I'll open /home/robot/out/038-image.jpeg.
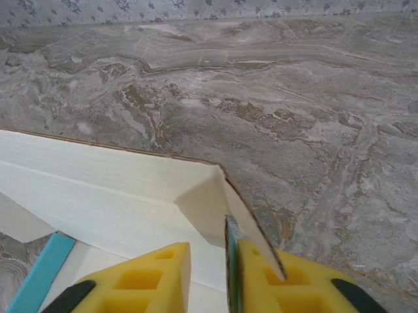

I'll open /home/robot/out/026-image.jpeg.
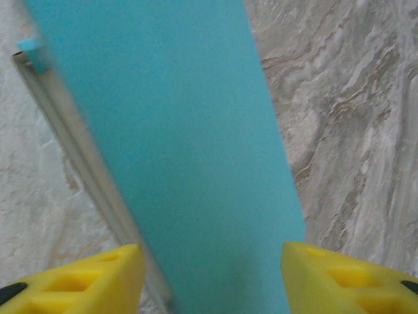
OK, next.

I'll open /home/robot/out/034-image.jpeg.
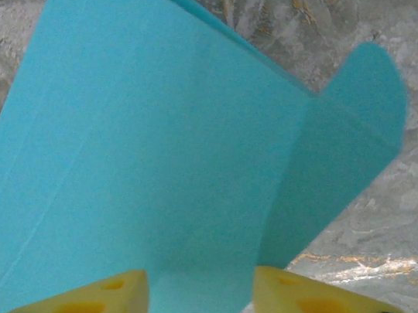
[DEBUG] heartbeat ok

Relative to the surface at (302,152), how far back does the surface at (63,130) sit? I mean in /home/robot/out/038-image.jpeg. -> 8.1 cm
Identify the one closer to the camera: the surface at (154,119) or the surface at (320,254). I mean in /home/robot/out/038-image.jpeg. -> The surface at (320,254)
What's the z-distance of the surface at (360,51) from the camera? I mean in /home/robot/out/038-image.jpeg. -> 35.3 cm
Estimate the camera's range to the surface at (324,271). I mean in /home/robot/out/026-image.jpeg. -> 6.9 cm
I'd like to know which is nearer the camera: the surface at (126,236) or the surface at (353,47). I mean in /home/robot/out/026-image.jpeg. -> The surface at (126,236)
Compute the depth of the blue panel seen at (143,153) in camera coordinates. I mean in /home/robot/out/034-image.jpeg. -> 12.0 cm
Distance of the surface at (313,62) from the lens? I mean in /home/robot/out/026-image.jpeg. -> 24.2 cm
